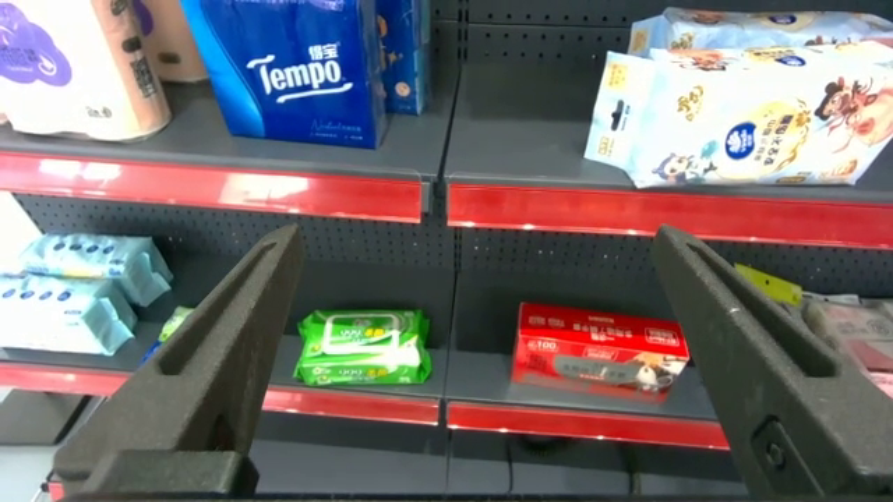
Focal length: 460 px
To drag the tissue pack toward the centre of the photo, which way should it be pulled, right or left? Answer: right
Should a person facing the camera turn left to look at the red box at (600, 353)? Answer: yes
Using clock directions with 12 straight ahead, is the tissue pack nearer 3 o'clock or 9 o'clock for someone behind the camera facing the same way? Answer: 9 o'clock
To set a sponge in the same half of the image as the red box at (600, 353), should the robot put it in the left or right half? Answer: right
